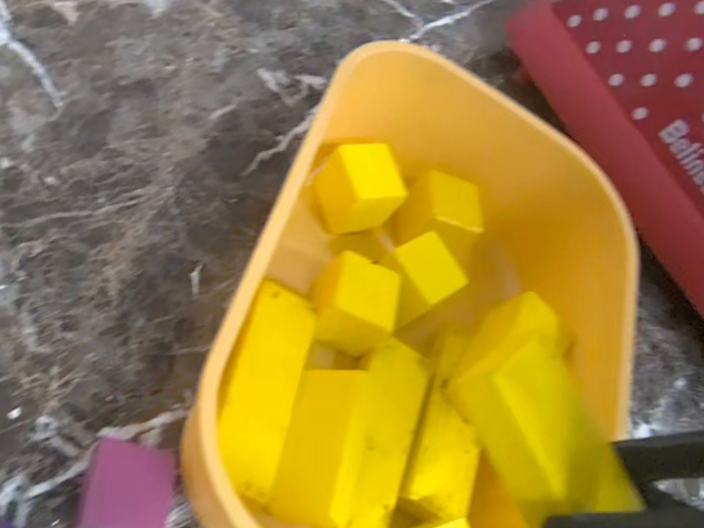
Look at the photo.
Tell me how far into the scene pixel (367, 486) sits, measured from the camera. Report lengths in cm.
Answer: 25.7 cm.
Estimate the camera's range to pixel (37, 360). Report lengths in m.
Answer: 0.223 m.
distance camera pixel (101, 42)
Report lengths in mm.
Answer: 313 mm.
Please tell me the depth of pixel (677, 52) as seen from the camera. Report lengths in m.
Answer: 0.416 m.
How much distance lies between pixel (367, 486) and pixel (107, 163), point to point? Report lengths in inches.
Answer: 7.2 in.
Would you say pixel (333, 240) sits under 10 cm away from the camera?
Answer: No.
